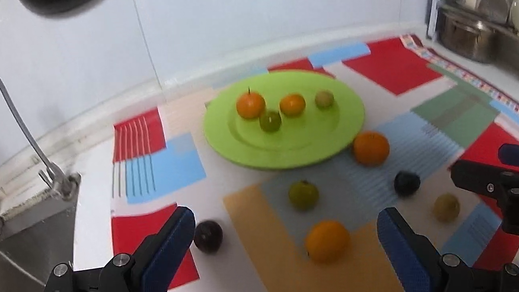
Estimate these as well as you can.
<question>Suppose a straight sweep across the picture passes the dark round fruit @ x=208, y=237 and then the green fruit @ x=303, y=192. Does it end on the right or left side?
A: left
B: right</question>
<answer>B</answer>
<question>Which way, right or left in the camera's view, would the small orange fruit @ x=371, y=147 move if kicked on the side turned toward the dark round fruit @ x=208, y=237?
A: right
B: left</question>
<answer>A</answer>
